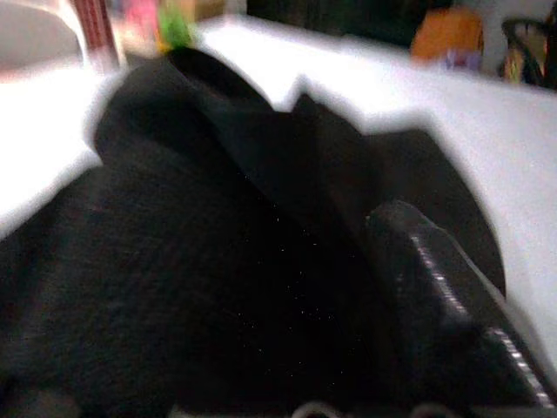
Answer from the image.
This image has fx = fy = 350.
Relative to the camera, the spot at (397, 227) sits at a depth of 7.9 centimetres.
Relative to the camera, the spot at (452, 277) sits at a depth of 6.4 centimetres.
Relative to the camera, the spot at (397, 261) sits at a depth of 7.4 centimetres.
